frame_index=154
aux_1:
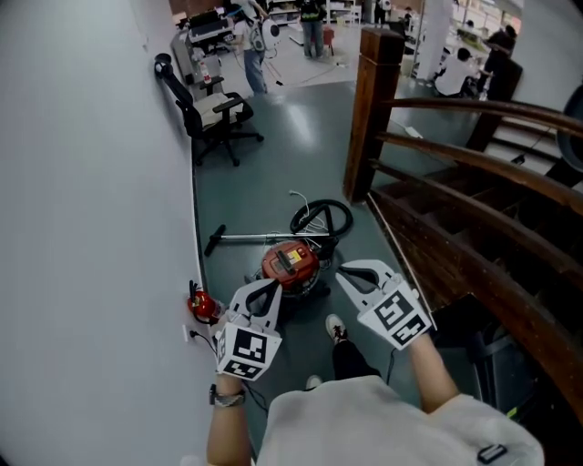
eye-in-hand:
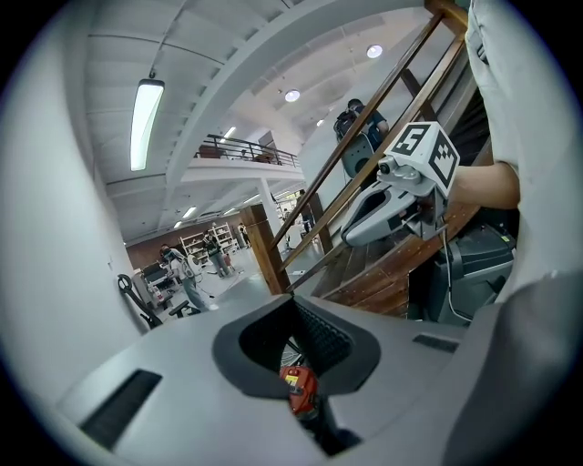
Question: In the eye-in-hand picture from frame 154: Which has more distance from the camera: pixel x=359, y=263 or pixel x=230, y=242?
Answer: pixel x=230, y=242

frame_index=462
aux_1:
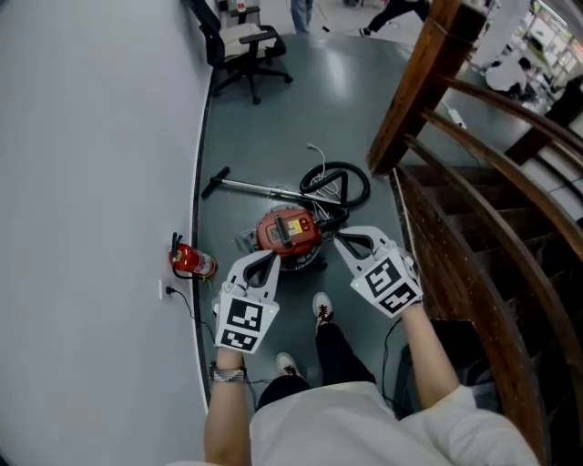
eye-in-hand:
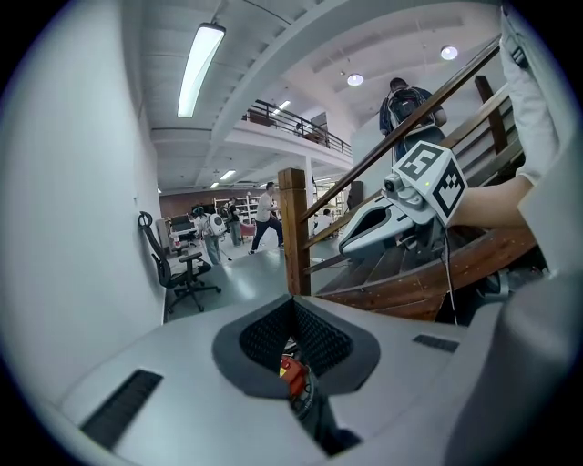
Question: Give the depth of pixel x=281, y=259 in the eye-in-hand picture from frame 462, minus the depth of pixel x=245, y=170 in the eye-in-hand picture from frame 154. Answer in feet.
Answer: -2.4

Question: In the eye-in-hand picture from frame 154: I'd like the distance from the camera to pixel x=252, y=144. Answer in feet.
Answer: 13.4

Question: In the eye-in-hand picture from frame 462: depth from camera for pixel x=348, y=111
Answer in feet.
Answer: 15.5

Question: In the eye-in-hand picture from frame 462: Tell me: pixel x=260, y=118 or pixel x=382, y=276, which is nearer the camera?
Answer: pixel x=382, y=276

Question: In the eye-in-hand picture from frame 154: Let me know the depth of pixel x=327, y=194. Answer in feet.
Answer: 7.1

